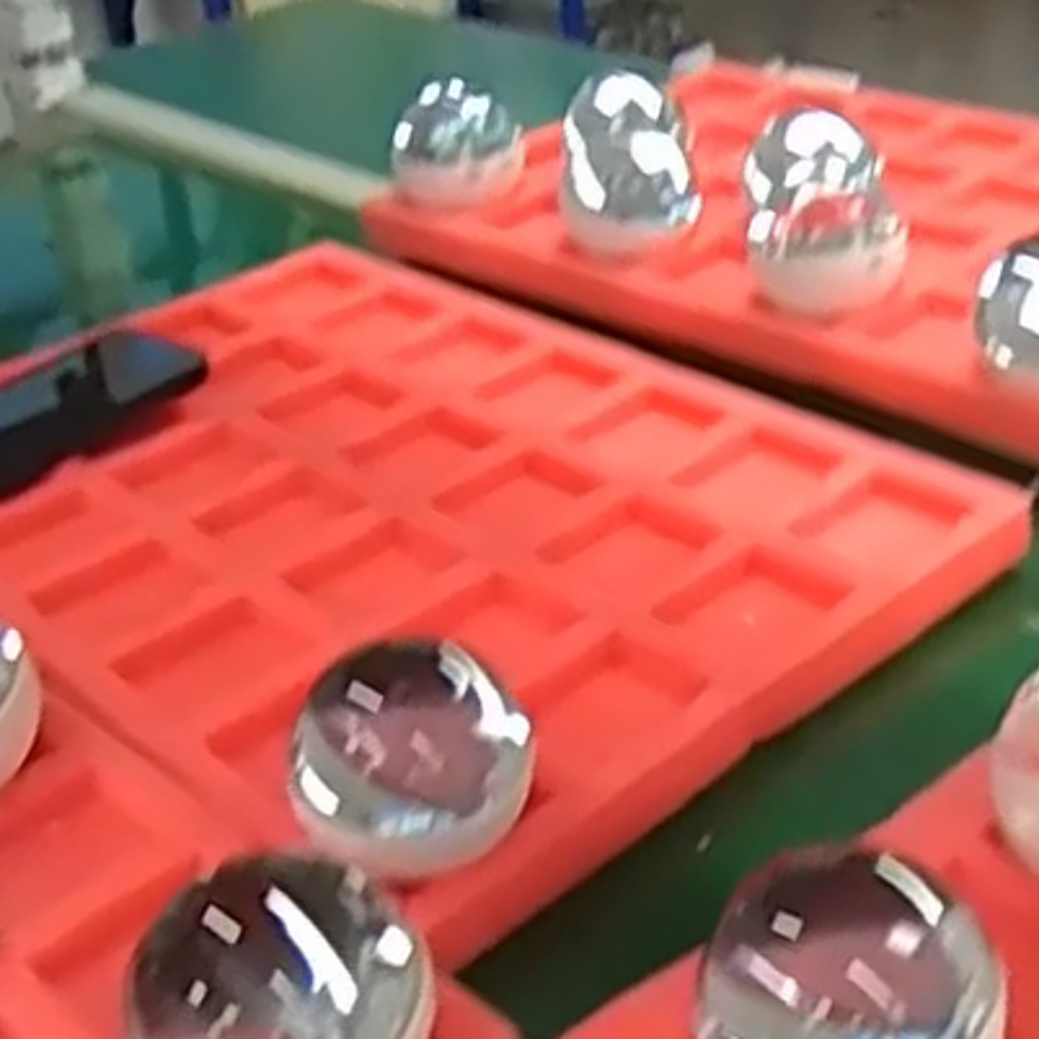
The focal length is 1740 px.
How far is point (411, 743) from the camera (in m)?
0.515
